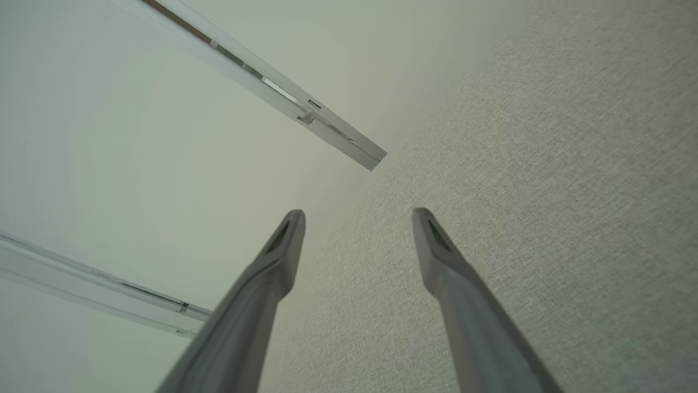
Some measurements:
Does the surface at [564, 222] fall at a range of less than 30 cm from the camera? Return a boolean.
true
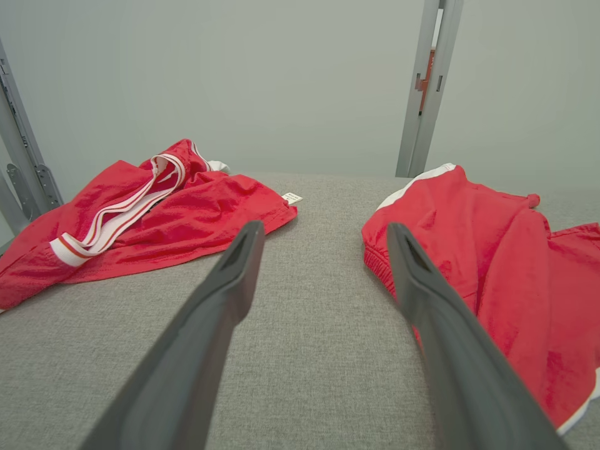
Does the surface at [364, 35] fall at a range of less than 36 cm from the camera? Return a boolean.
false
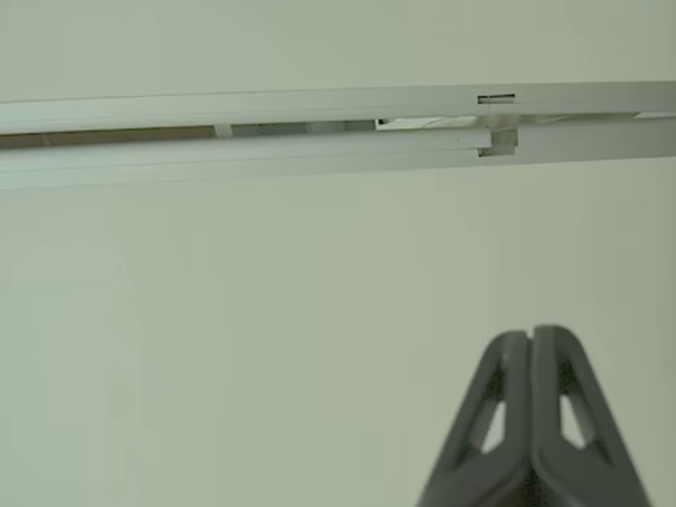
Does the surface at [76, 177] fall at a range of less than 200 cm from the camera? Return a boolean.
true
